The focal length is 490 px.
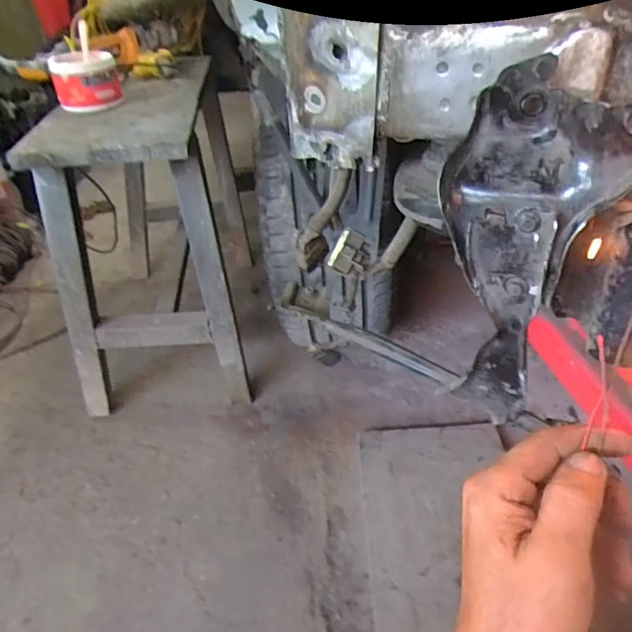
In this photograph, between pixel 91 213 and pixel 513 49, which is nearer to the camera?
pixel 513 49

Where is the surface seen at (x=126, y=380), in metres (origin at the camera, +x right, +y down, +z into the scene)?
(-0.475, 0.162, 1.242)

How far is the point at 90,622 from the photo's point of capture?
788mm

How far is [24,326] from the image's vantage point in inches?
60.31

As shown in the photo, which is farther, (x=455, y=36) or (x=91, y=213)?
(x=91, y=213)

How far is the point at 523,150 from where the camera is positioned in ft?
0.971

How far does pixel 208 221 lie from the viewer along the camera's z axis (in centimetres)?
88.6

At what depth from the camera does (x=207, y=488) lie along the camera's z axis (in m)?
0.971

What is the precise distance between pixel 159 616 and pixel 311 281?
0.614 metres

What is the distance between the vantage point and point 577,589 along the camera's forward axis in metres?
0.219

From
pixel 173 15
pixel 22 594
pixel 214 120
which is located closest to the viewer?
pixel 22 594

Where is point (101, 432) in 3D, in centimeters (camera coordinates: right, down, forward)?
(-47.0, 25.6, 108.5)

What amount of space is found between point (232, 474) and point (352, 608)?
13.08 inches

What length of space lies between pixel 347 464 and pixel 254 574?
0.293m

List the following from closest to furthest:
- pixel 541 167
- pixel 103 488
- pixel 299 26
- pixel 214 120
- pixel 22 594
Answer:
pixel 541 167 → pixel 299 26 → pixel 22 594 → pixel 103 488 → pixel 214 120

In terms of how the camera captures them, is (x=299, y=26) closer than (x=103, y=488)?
Yes

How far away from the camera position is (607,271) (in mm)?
324

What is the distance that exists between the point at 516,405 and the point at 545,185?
0.175 m

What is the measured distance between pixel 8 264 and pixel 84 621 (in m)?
1.331

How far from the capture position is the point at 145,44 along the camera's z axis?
1165 mm

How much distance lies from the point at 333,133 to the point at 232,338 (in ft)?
2.290

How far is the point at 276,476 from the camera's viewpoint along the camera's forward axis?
100.1cm

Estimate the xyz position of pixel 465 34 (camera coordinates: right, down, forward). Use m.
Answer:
(0.094, -0.177, 0.309)
